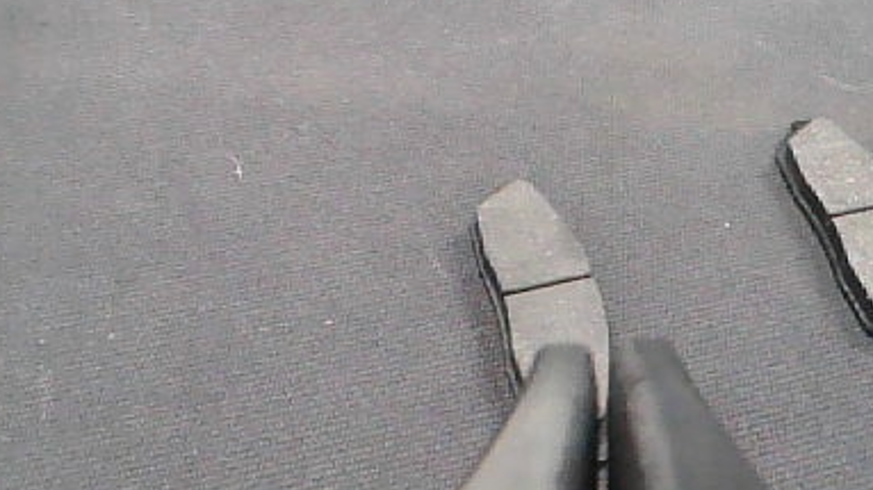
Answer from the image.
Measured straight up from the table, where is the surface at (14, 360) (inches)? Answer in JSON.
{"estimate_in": 0.0}

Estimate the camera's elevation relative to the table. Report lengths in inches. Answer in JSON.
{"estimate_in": 12.6}

